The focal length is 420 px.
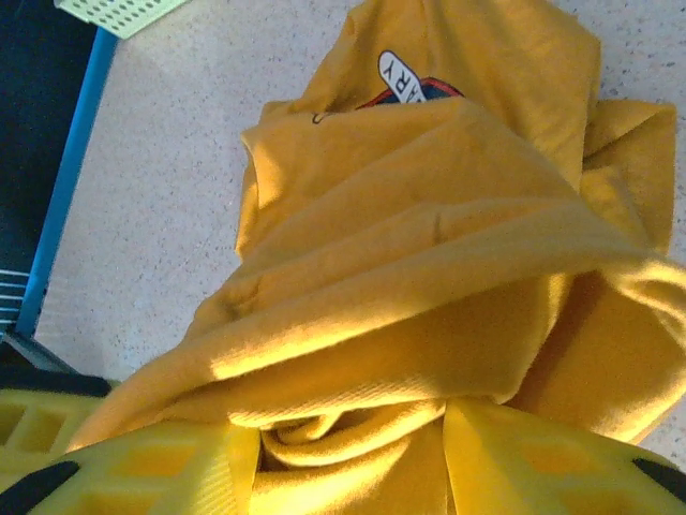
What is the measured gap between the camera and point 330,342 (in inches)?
3.07

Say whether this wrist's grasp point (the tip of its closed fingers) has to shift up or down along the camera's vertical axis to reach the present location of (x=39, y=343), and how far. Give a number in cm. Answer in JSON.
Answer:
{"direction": "down", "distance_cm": 7.6}

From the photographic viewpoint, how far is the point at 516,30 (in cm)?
22.2

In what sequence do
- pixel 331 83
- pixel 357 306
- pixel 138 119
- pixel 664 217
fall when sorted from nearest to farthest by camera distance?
1. pixel 357 306
2. pixel 664 217
3. pixel 331 83
4. pixel 138 119

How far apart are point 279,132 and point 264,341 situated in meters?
0.222

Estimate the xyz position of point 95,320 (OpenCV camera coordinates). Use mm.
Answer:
(-294, 69, 493)

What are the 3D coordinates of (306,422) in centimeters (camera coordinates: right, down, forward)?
(-0.8, 3.4, 8.8)

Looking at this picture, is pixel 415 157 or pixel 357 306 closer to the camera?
pixel 357 306

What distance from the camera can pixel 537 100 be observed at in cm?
21.1

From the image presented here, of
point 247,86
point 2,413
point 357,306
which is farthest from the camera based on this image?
point 247,86

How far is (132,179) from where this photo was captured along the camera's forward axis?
50.1 cm

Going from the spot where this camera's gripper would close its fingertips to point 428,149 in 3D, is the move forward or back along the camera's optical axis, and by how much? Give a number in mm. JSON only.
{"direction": "forward", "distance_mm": 63}

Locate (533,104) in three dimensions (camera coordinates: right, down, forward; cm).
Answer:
(9.6, -8.0, 21.1)

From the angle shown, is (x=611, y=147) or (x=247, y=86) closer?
(x=611, y=147)

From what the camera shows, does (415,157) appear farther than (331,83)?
No

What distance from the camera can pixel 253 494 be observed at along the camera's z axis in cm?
9.4

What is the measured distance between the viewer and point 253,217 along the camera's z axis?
1.001 ft

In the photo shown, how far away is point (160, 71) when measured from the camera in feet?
1.670

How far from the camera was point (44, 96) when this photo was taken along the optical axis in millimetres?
597

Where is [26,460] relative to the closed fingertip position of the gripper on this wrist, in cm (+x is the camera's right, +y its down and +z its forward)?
(-7.4, 1.0, 0.1)

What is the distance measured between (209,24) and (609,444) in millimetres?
538

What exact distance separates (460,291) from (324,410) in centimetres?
3.4

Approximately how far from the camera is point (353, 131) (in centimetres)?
23.2

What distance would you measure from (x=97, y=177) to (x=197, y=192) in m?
0.213

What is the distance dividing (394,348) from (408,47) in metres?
0.220

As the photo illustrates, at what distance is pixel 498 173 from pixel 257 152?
0.189 metres

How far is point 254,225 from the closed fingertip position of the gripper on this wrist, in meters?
0.230
